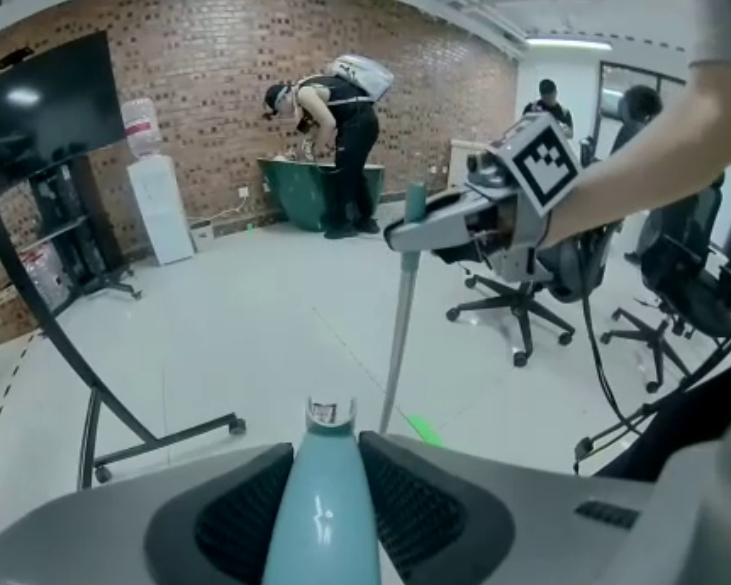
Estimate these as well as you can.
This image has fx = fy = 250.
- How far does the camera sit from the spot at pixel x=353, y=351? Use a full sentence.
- The distance from the camera to the spot at pixel x=353, y=351 is 105.9 centimetres.
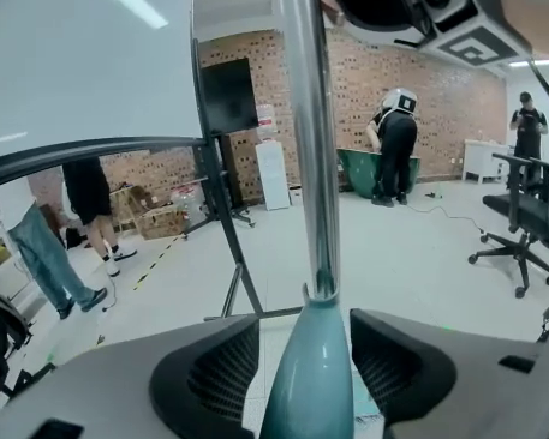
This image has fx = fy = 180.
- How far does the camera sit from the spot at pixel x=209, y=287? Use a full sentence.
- The distance from the camera to the spot at pixel x=209, y=287 is 113.3 centimetres.
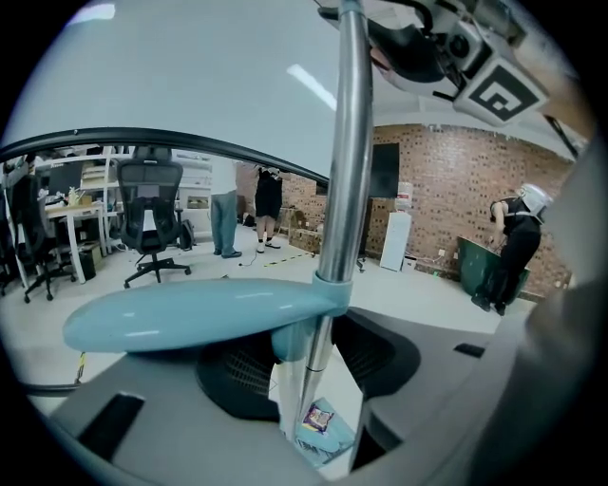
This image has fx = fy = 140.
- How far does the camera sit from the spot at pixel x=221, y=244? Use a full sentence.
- The distance from the camera to the spot at pixel x=221, y=244 is 180.7 centimetres.
